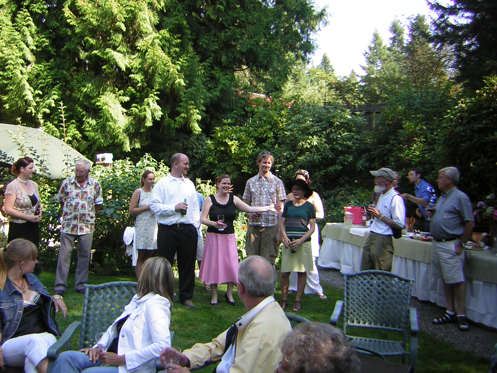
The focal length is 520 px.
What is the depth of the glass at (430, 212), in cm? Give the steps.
Endpoints: (433, 203), (429, 220)
Real size ≈ 19.3 cm
Size in the image = √((433 - 429)² + (220 - 203)²) = 17 px
Depth = focal length × real size / size in the image = 520 × 19.3 / 17 = 590.4 cm
